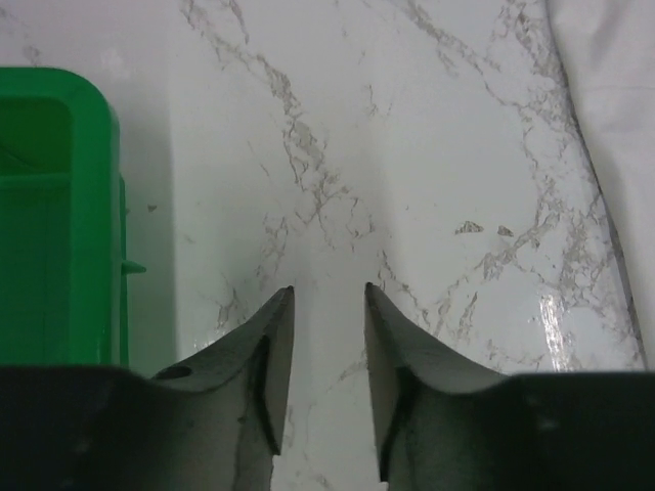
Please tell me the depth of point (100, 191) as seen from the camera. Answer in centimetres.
roughly 12.7 centimetres
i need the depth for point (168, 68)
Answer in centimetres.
roughly 20.0 centimetres
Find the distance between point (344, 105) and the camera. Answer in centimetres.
roughly 21.2 centimetres
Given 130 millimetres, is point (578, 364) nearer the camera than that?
no
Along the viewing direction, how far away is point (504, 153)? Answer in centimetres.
roughly 22.2 centimetres
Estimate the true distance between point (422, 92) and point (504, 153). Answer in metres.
roughly 0.057 metres
